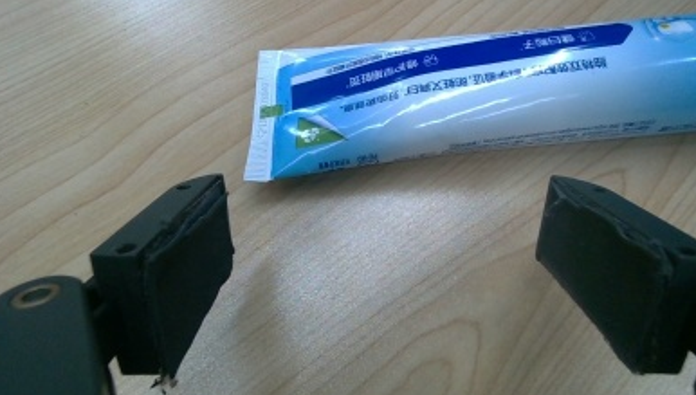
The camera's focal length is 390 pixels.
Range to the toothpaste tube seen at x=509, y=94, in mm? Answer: approximately 118 millimetres
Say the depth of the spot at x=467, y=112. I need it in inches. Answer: approximately 4.7 inches
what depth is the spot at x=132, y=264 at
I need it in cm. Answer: approximately 6.5 centimetres
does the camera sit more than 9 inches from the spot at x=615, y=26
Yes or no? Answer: no
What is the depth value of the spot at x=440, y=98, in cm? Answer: approximately 12.0 centimetres
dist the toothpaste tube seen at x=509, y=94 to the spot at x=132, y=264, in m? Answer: approximately 0.108 metres
